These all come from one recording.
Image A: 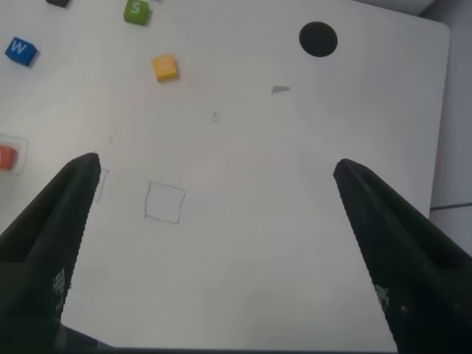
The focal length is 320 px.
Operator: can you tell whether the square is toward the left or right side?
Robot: left
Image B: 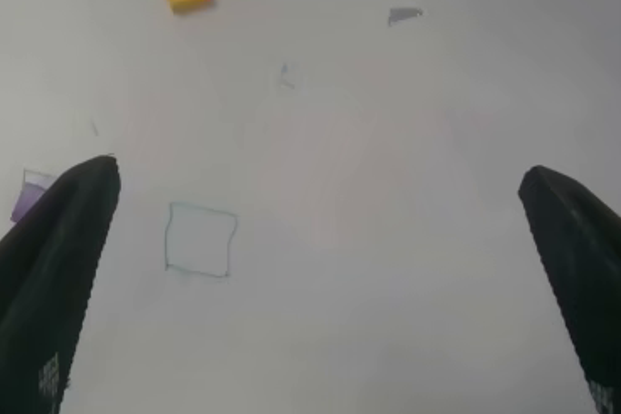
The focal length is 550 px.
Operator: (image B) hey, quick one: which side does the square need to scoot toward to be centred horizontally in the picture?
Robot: right
